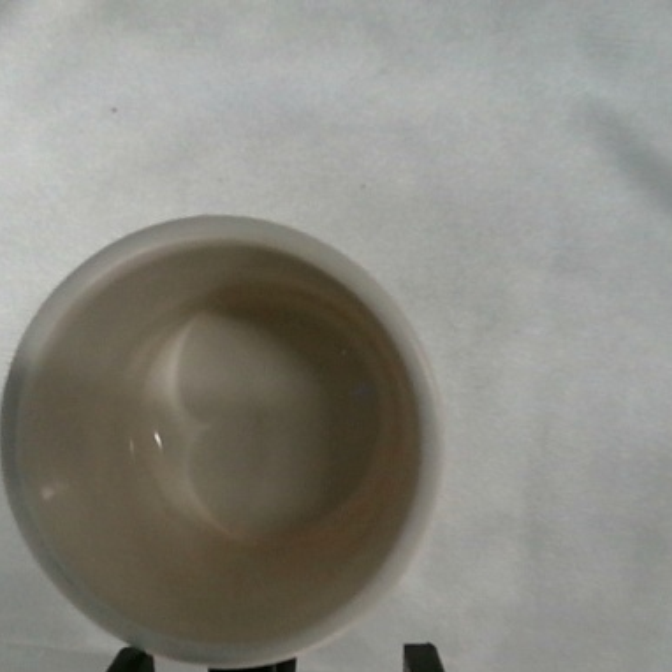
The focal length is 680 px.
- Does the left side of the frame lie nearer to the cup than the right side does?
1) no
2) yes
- 2
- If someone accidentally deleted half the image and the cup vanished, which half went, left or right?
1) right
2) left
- 2
